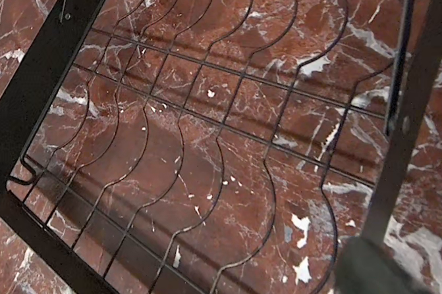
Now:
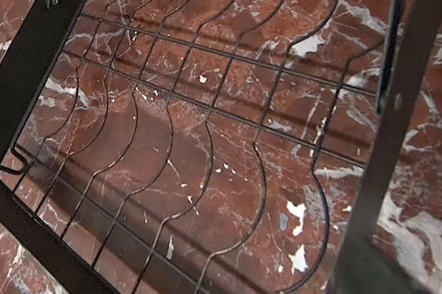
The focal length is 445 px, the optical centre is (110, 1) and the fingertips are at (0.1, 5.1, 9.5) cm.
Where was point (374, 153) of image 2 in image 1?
[382, 174]
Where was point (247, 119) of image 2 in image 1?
[254, 135]
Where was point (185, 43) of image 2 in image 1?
[195, 59]
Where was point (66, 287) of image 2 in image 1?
[78, 292]
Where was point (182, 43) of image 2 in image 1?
[191, 60]
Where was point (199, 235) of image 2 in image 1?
[206, 245]
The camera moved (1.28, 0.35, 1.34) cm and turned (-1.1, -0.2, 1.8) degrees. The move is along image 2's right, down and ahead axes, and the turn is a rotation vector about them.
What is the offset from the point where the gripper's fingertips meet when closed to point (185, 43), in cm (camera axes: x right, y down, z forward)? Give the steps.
In image 1: (195, 59)
Lens distortion: small
Without the rotation = (195, 59) rotated by (1.1, 0.2, -1.8) degrees = (198, 48)
Disparity in x = 198 - 185 = 13 px
Pixels from centre = 198 - 110 = 88 px
Depth = (focal length · move right - pixels from centre · move ahead) / disparity = (445 · 1.28 - 88 · 1.34) / 13 = (569.6 - 117.92) / 13 = 451.68 / 13 = 34.7 cm
Right of the camera ≈ 5.8 cm
Down from the camera ≈ 3.0 cm
From the fingertips = (right, down, depth) - fingertips = (5.8, 3.0, 34.7) - (0.1, 5.1, 9.5) = (5.7, -2.1, 25.2) cm
Would the fingertips close on that exact spot? no
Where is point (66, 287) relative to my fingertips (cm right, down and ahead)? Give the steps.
In image 1: (78, 292)
Lens distortion: small
Without the rotation = (78, 292) rotated by (1.1, 0.2, -1.8) degrees = (89, 281)
Disparity in x = 89 - 66 = 23 px
Pixels from centre = 89 - 110 = -21 px
Depth = (focal length · move right - pixels from centre · move ahead) / disparity = (445 · 1.28 - (-21) · 1.34) / 23 = (569.6 - (-28.14)) / 23 = 597.74 / 23 = 26.0 cm
Right of the camera ≈ -2.6 cm
Down from the camera ≈ 15.6 cm
From the fingertips = (right, down, depth) - fingertips = (-2.6, 15.6, 26.0) - (0.1, 5.1, 9.5) = (-2.7, 10.5, 16.5) cm
Would the fingertips close on that exact spot? no
